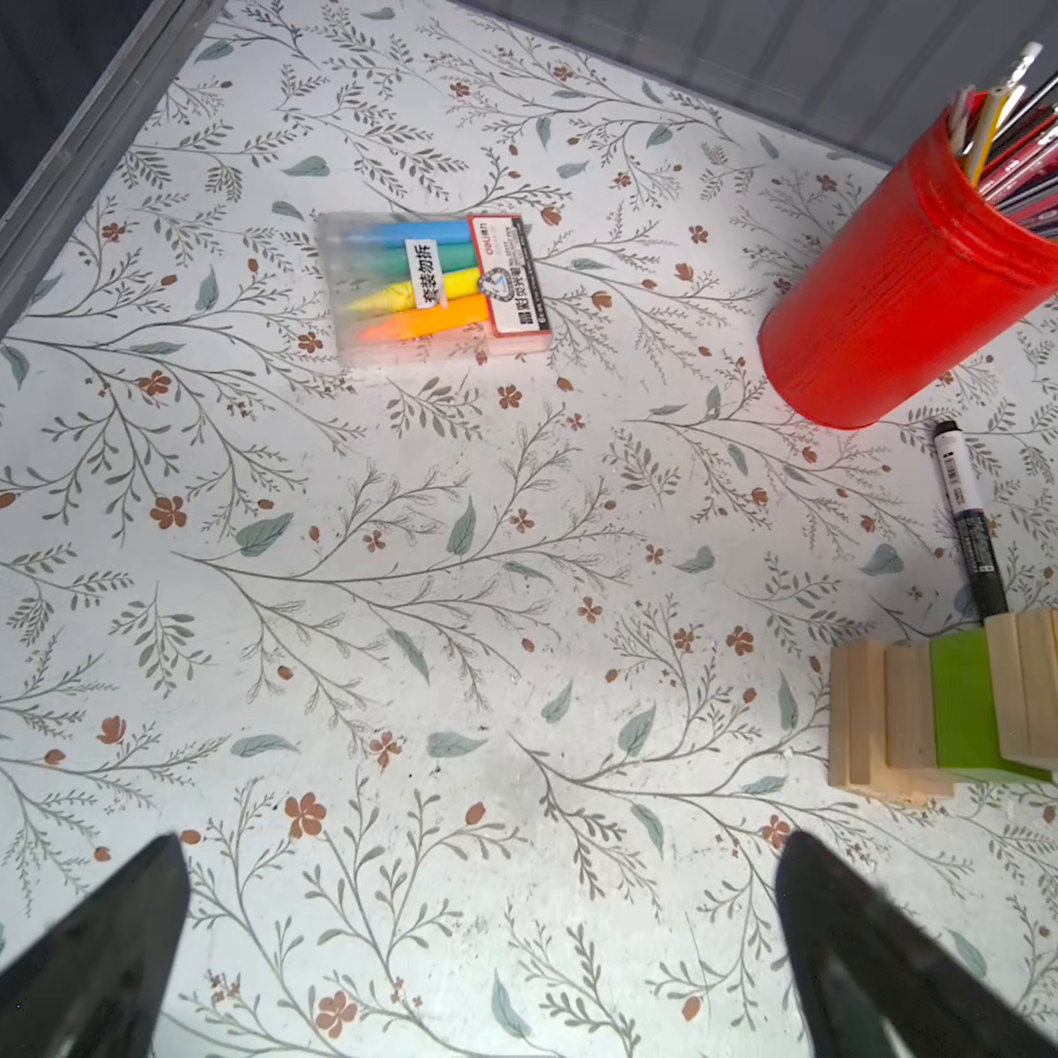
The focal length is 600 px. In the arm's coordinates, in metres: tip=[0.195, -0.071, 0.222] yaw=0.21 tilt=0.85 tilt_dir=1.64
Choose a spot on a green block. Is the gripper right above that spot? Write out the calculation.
Green block: pixel (965, 707)
Going straight down, the gripper lands at: (406, 810)
Offset right in the image ≈ 0.255 m
Offset up in the image ≈ 0.041 m
Image right, in the arm's axes = (cos(yaw), sin(yaw)) = (cos(0.21), sin(0.21)) = (0.978, 0.208)
Image up, in the arm's axes = (-sin(yaw), cos(yaw)) = (-0.208, 0.978)
Move = offset right × image right + offset up × image up = 0.255 × (0.978, 0.208) + 0.041 × (-0.208, 0.978) = (0.241, 0.093) m
Goal = tip + move = (0.195, -0.071) + (0.241, 0.093) = (0.436, 0.022) m
Distance to move = √(0.241² + 0.093²) = 0.258 m
Lined up (within 0.02 m)? 0.258 ≥ 0.02, so no
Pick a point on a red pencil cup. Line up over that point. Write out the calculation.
Red pencil cup: pixel (930, 273)
Going straight down, the gripper lands at: (406, 810)
Offset right in the image ≈ 0.256 m
Offset up in the image ≈ 0.240 m
Image right, in the arm's axes = (cos(yaw), sin(yaw)) = (cos(0.21), sin(0.21)) = (0.978, 0.208)
Image up, in the arm's axes = (-sin(yaw), cos(yaw)) = (-0.208, 0.978)
Move = offset right × image right + offset up × image up = 0.256 × (0.978, 0.208) + 0.240 × (-0.208, 0.978) = (0.200, 0.288) m
Goal = tip + move = (0.195, -0.071) + (0.200, 0.288) = (0.395, 0.217) m
Distance to move = √(0.200² + 0.288²) = 0.351 m
Lined up to begin with (within 0.02 m)? 0.351 ≥ 0.02, so no
